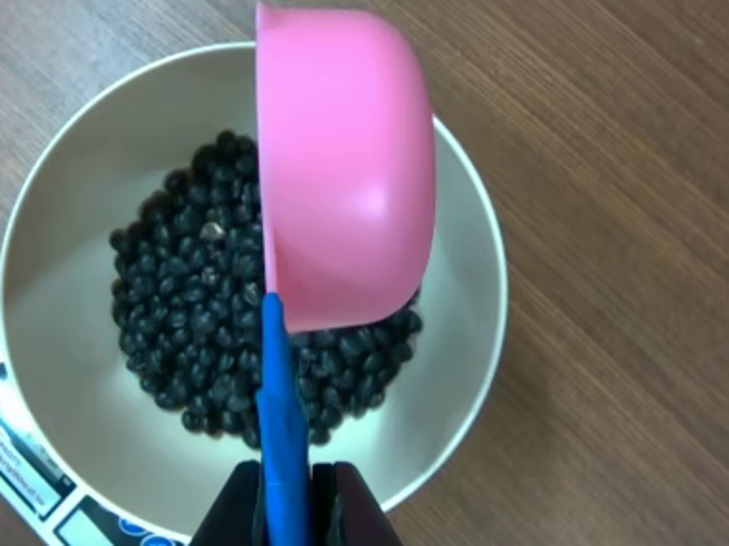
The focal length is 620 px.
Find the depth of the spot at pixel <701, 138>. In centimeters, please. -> 33 centimeters
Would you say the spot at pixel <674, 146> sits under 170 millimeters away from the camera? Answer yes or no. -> no
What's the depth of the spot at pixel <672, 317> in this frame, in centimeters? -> 31 centimeters
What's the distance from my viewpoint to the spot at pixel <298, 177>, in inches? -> 4 inches
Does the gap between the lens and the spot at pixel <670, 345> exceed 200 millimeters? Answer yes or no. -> yes
